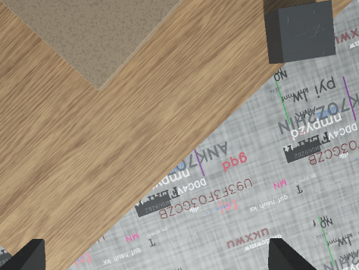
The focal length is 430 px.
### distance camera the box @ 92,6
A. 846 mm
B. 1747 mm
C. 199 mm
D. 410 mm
D.

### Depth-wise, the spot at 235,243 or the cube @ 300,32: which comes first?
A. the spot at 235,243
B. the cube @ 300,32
B.

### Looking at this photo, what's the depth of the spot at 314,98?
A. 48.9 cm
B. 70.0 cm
A.

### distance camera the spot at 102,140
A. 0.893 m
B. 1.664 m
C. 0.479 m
C.

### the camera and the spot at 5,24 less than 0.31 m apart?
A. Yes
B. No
B.

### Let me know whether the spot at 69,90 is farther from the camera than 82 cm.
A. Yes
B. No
B.

